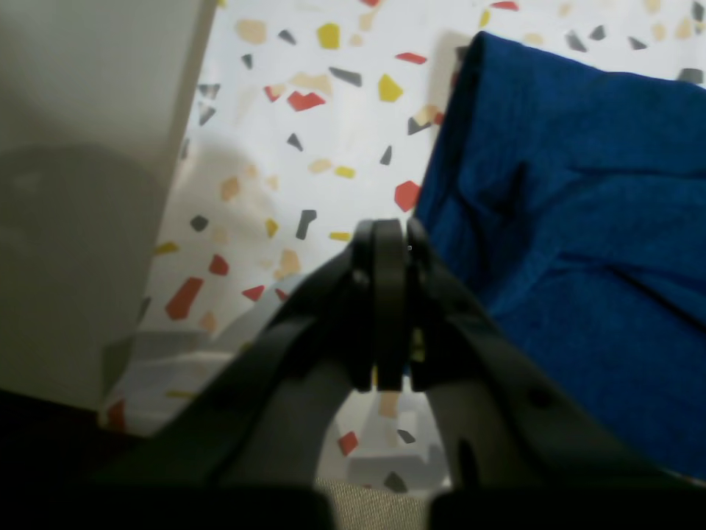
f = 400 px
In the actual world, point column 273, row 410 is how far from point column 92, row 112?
20.3 centimeters
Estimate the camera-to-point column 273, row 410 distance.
6.6 centimeters
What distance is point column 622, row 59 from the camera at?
18.2 centimeters
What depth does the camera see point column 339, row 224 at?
19.3 centimeters
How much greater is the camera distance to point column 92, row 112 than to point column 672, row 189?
4.2 centimeters
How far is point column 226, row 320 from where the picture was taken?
19.1 centimeters
